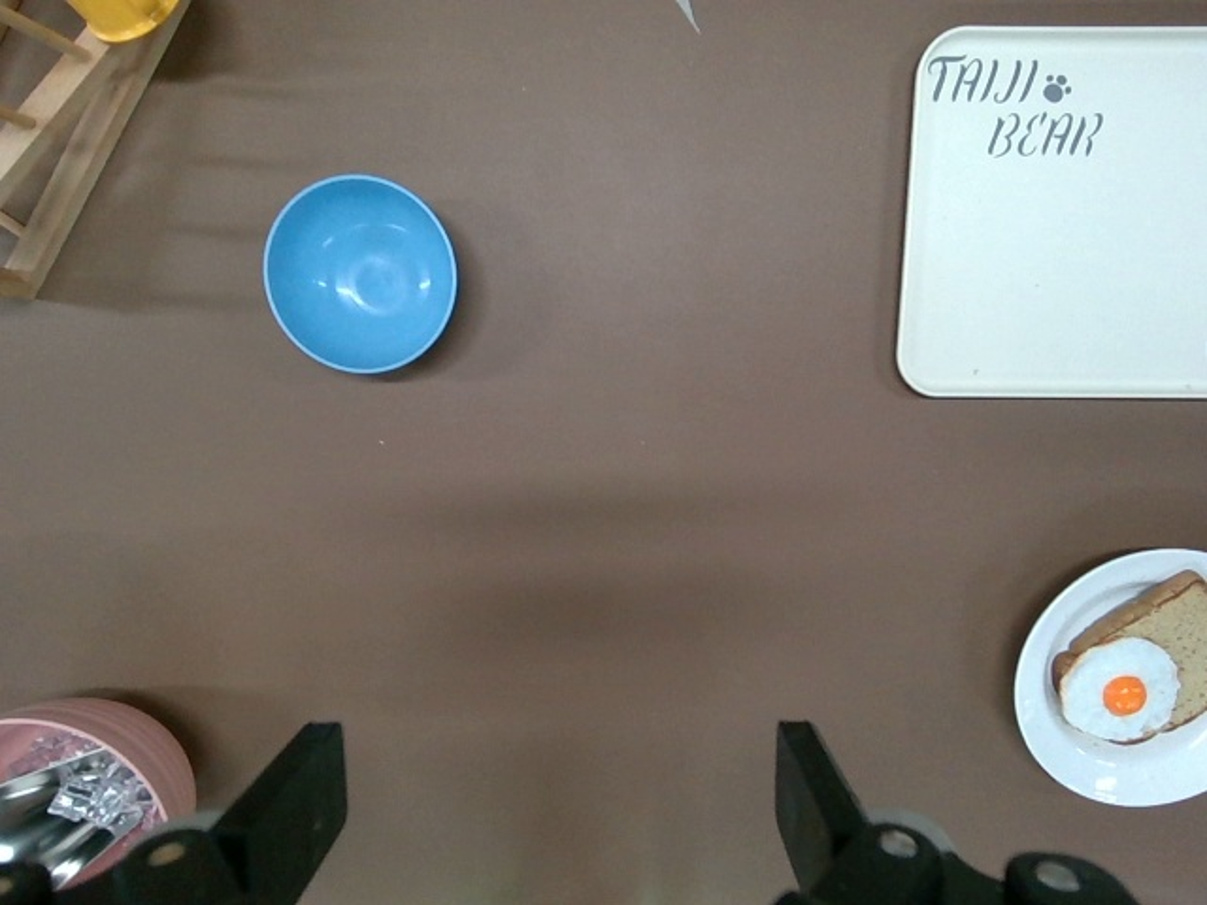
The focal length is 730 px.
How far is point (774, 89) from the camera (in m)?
0.53
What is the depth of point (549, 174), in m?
0.54
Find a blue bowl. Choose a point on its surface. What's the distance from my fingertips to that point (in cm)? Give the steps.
Where the fingertips would meet: pixel (563, 737), depth ≈ 16.4 cm
Blue bowl: pixel (359, 255), depth ≈ 53.9 cm
Forward = object depth - fingertip depth = 53.9 - 16.4 = 37.5 cm
Right of the fingertips ≈ -17.5 cm
Down from the fingertips ≈ -21.4 cm
Distance = √(forward² + right² + down²) = √(37.5² + (-17.5)² + (-21.4)²) = 46.6 cm
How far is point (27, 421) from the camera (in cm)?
57.3
